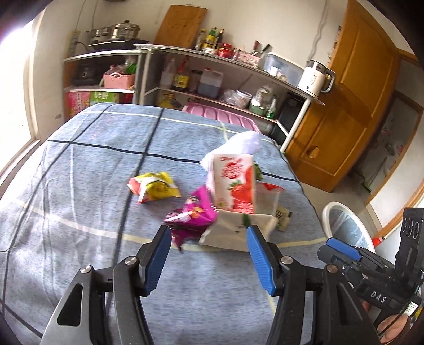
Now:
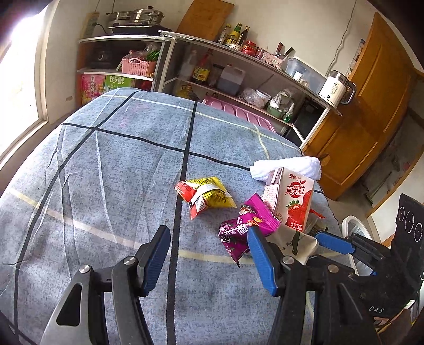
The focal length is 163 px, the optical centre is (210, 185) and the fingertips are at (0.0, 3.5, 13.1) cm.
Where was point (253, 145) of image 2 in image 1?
[216, 141]
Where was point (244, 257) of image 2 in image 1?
[187, 243]
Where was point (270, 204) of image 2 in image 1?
[210, 191]
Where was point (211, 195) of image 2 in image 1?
[152, 186]
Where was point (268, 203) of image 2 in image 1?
[209, 190]
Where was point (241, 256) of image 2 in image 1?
[184, 242]
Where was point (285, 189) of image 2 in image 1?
[220, 173]
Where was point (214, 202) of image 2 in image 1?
[157, 192]
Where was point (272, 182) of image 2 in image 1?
[209, 170]
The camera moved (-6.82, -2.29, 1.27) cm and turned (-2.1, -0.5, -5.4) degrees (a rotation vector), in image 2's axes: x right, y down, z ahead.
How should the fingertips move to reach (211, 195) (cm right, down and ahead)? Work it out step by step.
In image 1: (152, 186)
Lens distortion: small
Corrected for the turn = (152, 186) rotated by (2.1, 0.5, 5.4) degrees = (154, 175)
Disparity in x = 154 - 211 = -57 px
Pixels from centre = 154 - 210 = -56 px
Depth = (focal length × move right - pixels from centre × move ahead) / disparity = (163 × (-6.82) - (-56) × 1.27) / (-57) = (-1111.66 - (-71.12)) / (-57) = -1040.54 / (-57) = 18.3 cm
Right of the camera = (x - centre x) × depth / focal length = (211 - 210) × 18.3 / 163 = 0.1 cm
Down from the camera = (y - centre y) × depth / focal length = (195 - 185) × 18.3 / 163 = 1.1 cm
Offset = (right, down, depth) - fingertips = (0.1, 1.1, 18.3) - (0.0, 3.5, 13.1) = (0.1, -2.4, 5.2) cm
Is that point where the fingertips would close? no
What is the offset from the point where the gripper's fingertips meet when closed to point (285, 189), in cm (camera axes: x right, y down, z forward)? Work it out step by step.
In image 1: (220, 173)
Lens distortion: too large to triangulate
Depth ≈ 16.4 cm
Right of the camera ≈ 8.2 cm
Down from the camera ≈ 0.5 cm
Offset = (right, down, depth) - fingertips = (8.2, 0.5, 16.4) - (0.0, 3.5, 13.1) = (8.2, -3.0, 3.3) cm
Is that point where the fingertips would close? no
